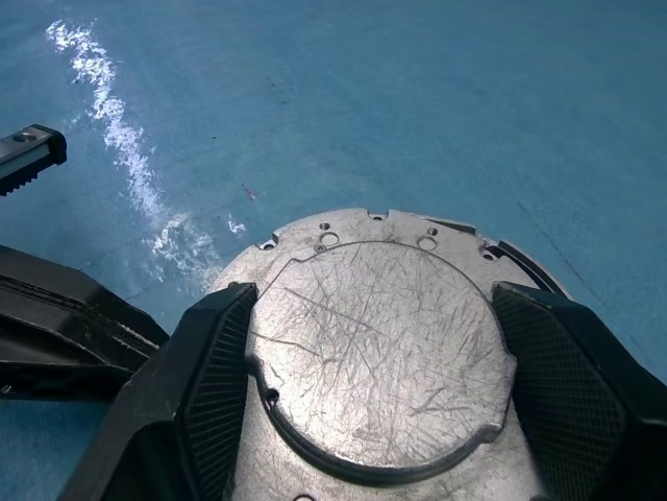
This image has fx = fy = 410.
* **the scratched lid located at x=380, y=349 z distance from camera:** 8.9 centimeters
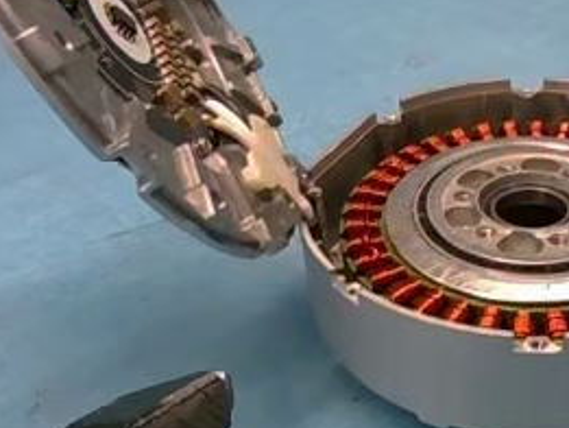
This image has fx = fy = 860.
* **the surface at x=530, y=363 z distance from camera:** 13.4 centimeters
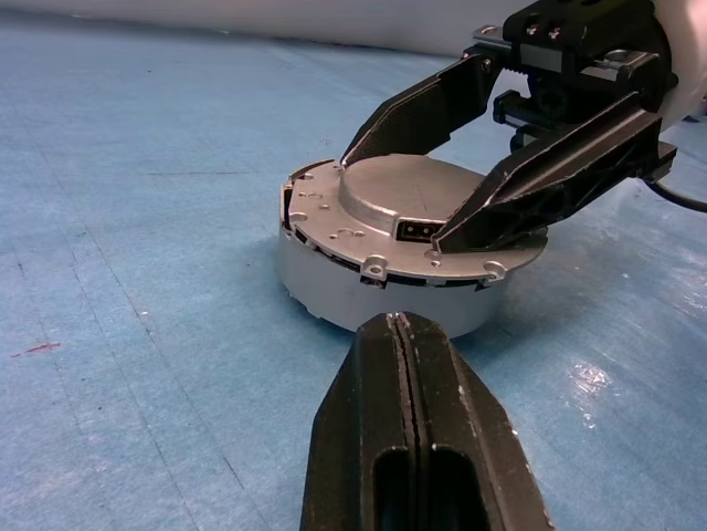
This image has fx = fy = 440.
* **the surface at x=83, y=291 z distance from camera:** 13.8 centimeters
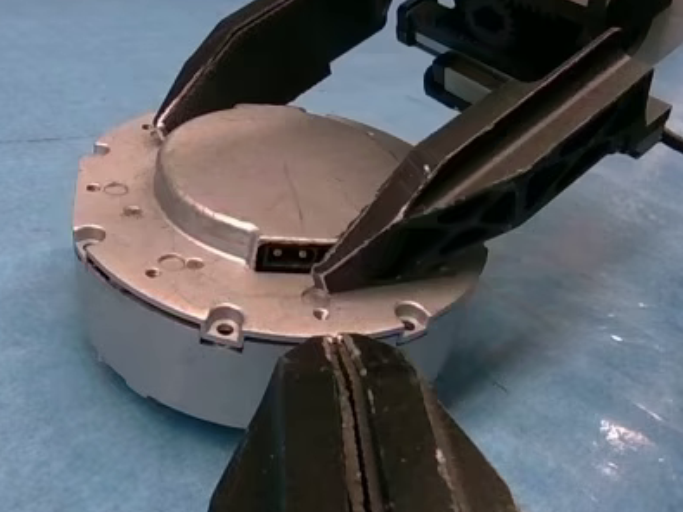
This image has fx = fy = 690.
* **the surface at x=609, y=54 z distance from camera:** 14.0 centimeters
